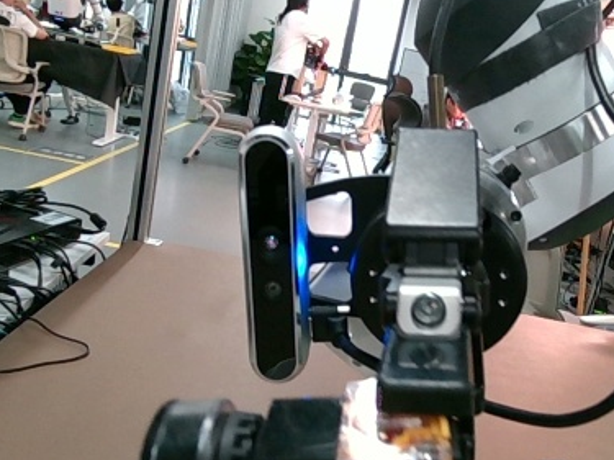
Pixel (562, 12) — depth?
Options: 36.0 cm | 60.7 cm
36.0 cm
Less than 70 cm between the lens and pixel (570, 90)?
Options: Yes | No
Yes
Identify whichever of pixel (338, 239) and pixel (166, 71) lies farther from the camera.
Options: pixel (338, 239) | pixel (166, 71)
pixel (166, 71)
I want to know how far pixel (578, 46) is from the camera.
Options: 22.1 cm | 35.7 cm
35.7 cm
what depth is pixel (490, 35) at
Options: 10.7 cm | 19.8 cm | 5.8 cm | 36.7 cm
36.7 cm
